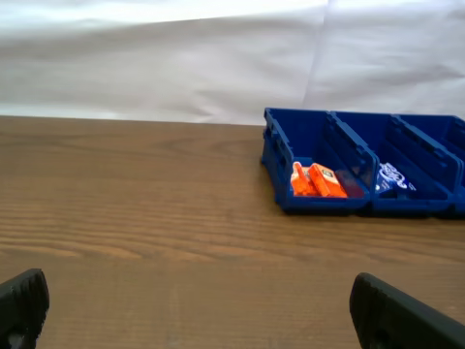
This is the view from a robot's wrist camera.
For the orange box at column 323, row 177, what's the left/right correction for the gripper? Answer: To line the gripper up with the orange box at column 323, row 177, it needs to move 14.3cm to the right.
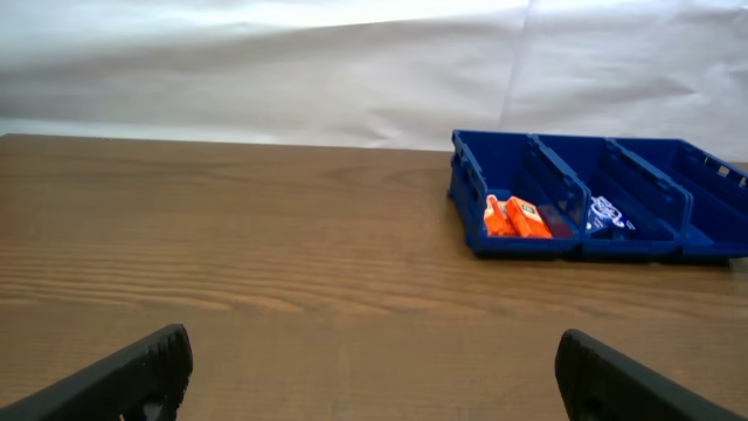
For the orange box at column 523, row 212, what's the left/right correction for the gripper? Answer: To line the gripper up with the orange box at column 523, row 212, it needs to move 14.3cm to the right.
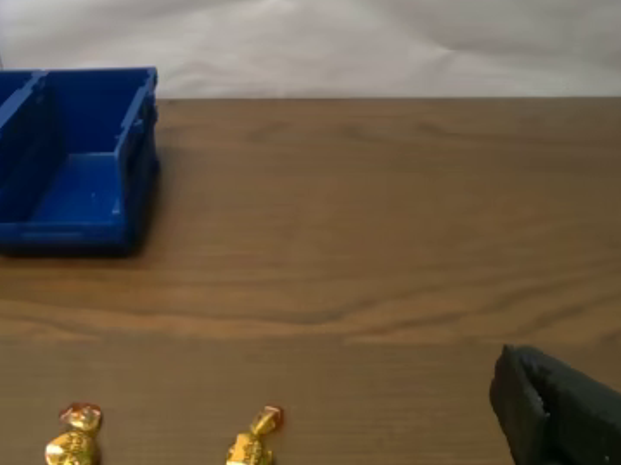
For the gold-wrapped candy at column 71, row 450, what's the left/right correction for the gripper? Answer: To line the gripper up with the gold-wrapped candy at column 71, row 450, it needs to move 7.8cm to the left.
